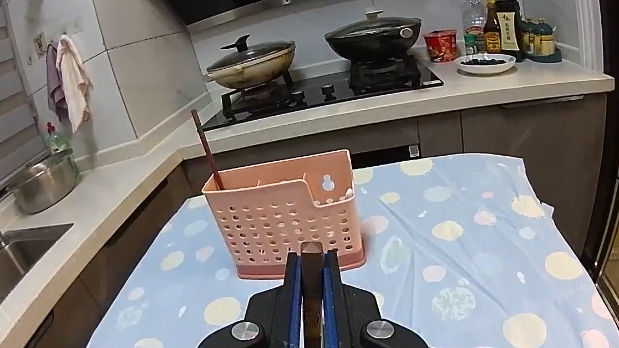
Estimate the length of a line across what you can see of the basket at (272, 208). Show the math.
Actual size ≈ 17.9 cm
Edge pixels: (219, 229), (356, 207)
Size in pixels = √((356 - 219)² + (229 - 207)²) = 139 px
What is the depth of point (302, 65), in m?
1.379
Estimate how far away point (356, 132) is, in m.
0.882
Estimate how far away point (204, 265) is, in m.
0.519
